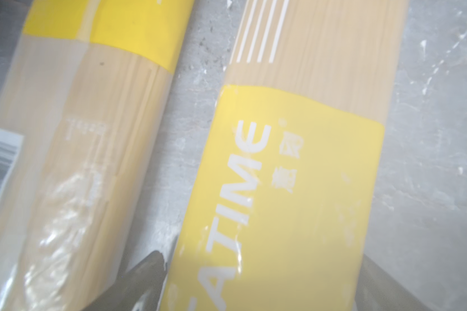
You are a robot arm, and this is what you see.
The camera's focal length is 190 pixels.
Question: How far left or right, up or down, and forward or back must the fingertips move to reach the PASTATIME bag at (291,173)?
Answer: right: 1.4 cm, up: 4.7 cm, forward: 0.2 cm

